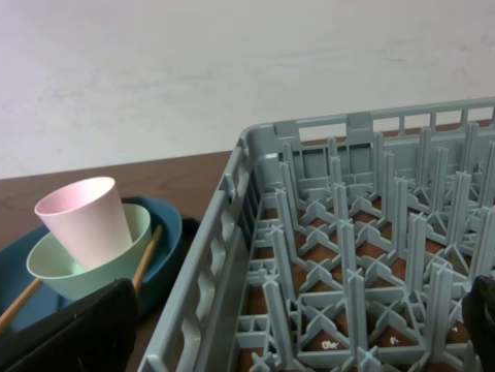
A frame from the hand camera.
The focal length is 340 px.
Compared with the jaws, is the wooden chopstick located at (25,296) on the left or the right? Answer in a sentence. Measured against the claw, the wooden chopstick located at (25,296) lies left.
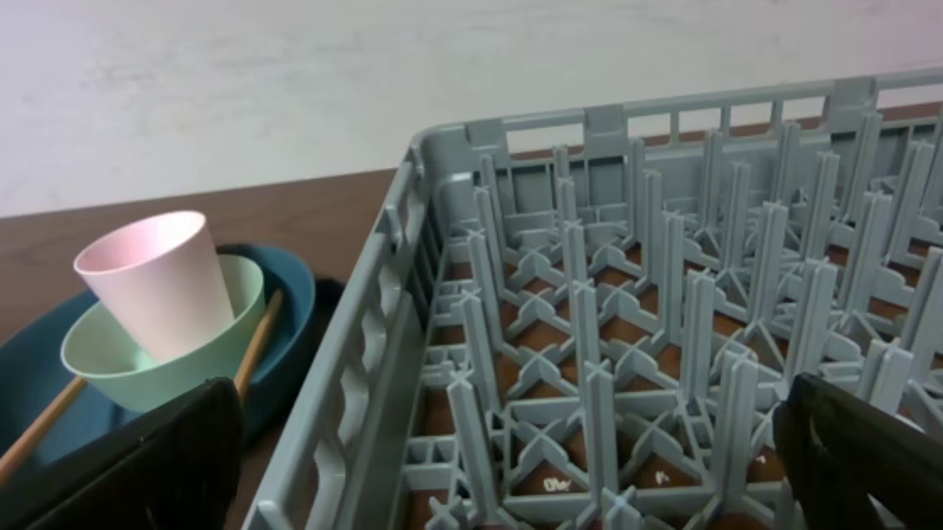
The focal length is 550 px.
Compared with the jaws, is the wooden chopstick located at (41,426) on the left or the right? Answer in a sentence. Measured against the claw, the wooden chopstick located at (41,426) lies left.
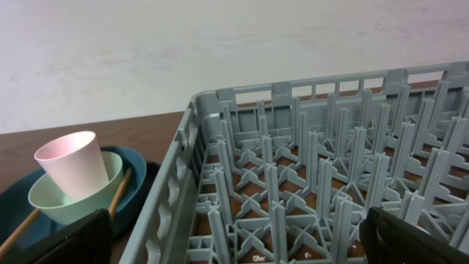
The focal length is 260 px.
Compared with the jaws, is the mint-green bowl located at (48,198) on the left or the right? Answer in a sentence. Measured against the claw, the mint-green bowl located at (48,198) lies left.
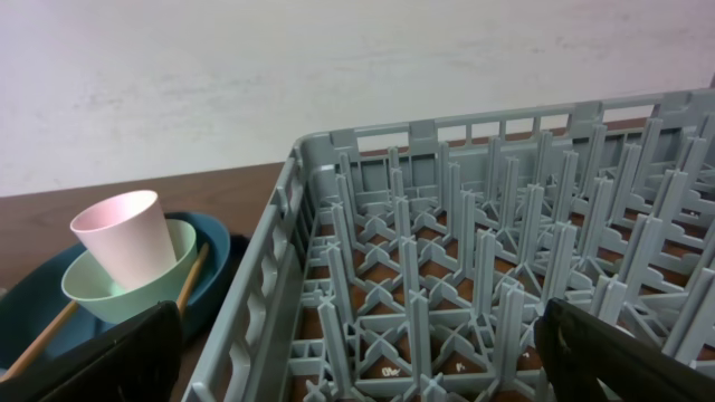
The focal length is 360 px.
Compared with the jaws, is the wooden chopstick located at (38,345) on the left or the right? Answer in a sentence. Measured against the claw, the wooden chopstick located at (38,345) lies left.
